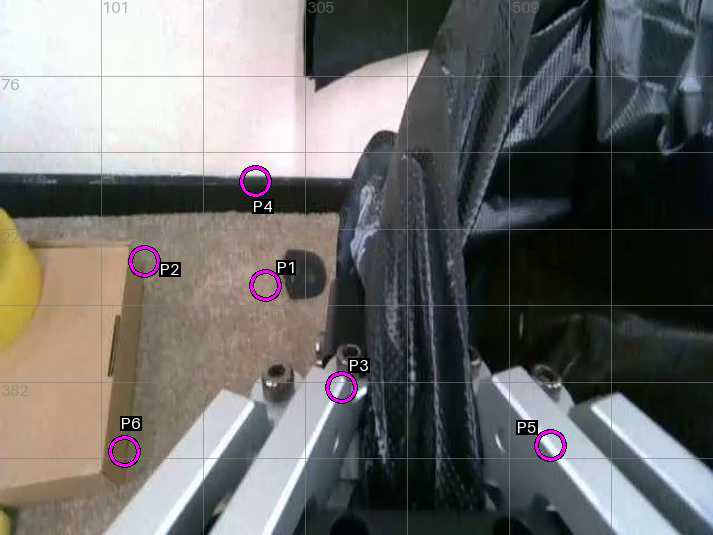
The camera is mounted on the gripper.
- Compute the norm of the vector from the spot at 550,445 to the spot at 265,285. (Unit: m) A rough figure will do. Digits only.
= 0.45
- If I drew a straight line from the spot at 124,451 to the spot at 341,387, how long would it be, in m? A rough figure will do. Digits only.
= 0.38
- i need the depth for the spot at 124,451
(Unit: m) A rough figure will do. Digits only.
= 0.36
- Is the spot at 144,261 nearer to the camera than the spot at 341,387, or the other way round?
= spot at 341,387
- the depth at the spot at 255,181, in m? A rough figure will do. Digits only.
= 0.49
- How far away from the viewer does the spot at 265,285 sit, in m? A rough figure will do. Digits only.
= 0.49
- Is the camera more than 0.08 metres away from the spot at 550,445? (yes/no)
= No.
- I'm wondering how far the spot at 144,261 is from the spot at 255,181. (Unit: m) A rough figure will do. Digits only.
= 0.16
